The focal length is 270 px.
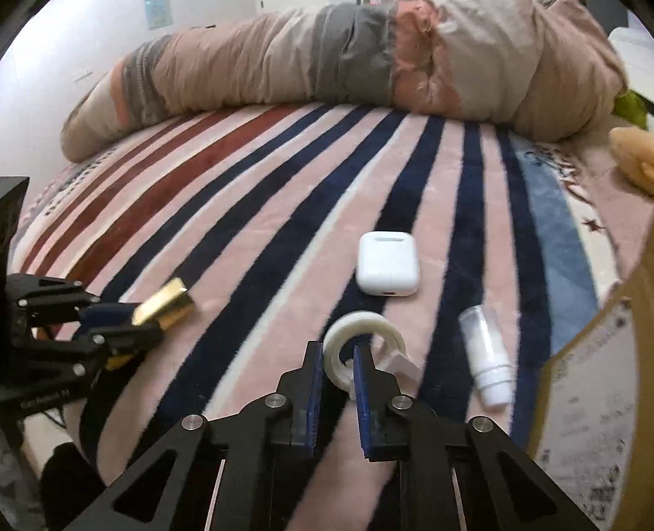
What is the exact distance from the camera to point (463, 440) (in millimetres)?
58

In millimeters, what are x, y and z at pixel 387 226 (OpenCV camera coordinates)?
(51, -33, 222)

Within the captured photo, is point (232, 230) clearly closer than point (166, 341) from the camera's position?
No

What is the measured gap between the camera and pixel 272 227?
0.231 m

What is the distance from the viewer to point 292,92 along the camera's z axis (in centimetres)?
46.1

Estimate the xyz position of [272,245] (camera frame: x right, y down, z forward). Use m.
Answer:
(-0.044, -0.016, 0.216)

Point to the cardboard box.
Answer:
(596, 398)

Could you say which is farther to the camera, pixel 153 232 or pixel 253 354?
pixel 153 232

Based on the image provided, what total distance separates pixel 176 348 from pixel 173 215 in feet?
0.553

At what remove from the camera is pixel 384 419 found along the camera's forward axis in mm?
71

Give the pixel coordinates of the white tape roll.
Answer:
[359, 340]

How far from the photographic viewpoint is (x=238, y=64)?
0.411m

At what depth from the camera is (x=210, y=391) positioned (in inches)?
5.46

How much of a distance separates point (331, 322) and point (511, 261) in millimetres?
159

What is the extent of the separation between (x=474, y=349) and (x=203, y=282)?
0.196 m

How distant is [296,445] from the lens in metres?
0.061

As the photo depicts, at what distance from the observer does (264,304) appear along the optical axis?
179 mm

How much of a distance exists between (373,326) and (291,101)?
1.776 ft

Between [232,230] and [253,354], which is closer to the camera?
[253,354]
